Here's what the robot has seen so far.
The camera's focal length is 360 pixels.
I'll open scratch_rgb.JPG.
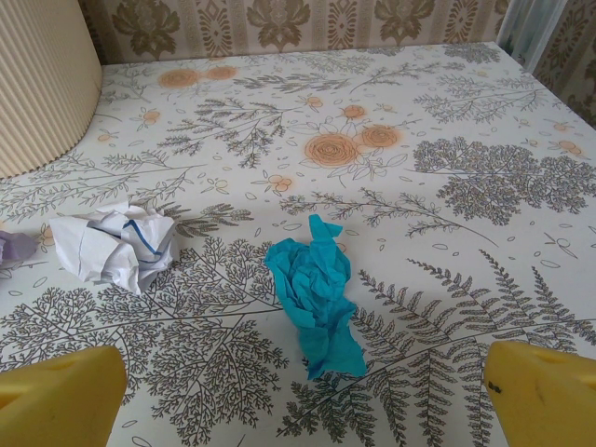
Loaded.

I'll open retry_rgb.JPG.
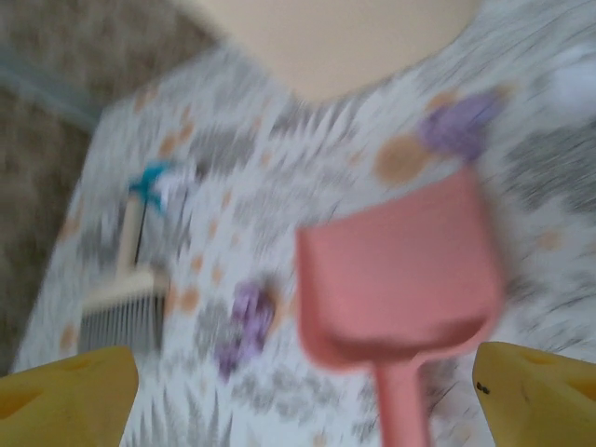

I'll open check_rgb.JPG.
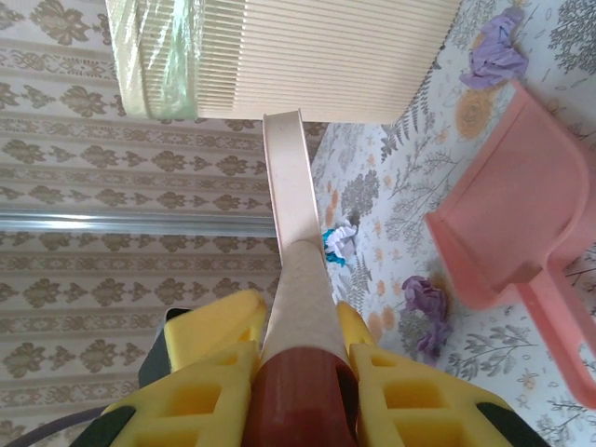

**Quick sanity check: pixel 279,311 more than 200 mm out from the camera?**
No.

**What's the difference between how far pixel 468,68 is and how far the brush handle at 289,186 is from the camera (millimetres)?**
131 mm.

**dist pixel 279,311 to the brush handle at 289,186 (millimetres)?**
99 mm.

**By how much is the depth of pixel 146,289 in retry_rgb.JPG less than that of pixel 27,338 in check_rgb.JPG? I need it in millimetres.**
318 mm.

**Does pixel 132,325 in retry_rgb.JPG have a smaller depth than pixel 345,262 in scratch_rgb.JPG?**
No.

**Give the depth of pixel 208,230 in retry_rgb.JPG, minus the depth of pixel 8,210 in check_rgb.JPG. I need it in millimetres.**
-424 mm.

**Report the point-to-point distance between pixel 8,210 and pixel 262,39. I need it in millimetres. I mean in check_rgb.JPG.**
837 mm.

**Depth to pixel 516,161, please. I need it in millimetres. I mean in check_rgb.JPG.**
271 mm.

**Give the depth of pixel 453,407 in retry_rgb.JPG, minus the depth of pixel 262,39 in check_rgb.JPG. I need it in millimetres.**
-96 mm.

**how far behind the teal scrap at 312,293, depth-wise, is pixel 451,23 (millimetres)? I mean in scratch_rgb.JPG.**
254 mm.

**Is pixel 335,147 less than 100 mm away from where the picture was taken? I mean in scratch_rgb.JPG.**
No.

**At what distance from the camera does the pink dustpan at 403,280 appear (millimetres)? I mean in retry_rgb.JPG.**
259 mm.

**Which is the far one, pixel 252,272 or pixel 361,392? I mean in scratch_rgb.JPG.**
Pixel 252,272.

